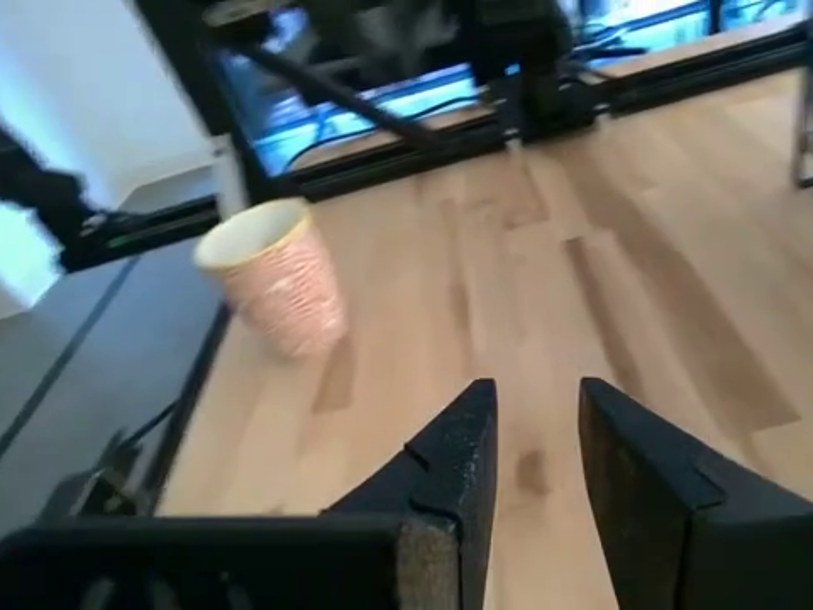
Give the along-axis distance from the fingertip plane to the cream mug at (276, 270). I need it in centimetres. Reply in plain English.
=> Moving straight along its axis, the tool tip reaches the level of the cream mug at (276, 270) after 27.5 cm.
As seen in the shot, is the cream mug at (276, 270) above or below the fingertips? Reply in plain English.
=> In the shot, the cream mug at (276, 270) is above the fingertips.
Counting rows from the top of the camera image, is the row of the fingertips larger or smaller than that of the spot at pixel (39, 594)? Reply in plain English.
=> The row number is smaller for the fingertips.
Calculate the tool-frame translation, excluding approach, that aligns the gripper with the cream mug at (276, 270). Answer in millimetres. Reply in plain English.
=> In the gripper frame, pointing the fingers straight at the cream mug at (276, 270) calls for a shift of 161 mm left and 57 mm down.
